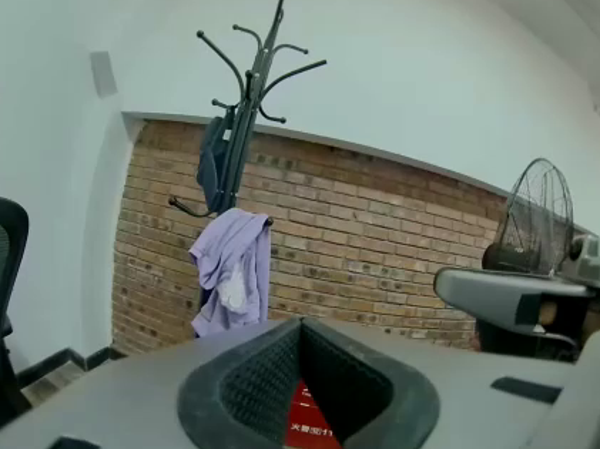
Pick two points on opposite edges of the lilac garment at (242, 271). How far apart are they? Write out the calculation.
Real size ≈ 16.2 cm
Opposite edges: (199, 273), (267, 270)
Apparent size = √((267 - 199)² + (273 - 270)²) = 68 px
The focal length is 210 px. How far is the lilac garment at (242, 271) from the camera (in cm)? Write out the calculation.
Depth = focal length · real size / apparent size = 210 · 16.2 / 68 = 50.0 cm
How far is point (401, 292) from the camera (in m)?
0.936
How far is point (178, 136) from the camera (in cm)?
97.7
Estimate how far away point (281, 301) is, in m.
0.941
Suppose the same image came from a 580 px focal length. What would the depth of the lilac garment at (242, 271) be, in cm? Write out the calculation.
Depth = focal length · real size / apparent size = 580 · 16.2 / 68 = 138.2 cm
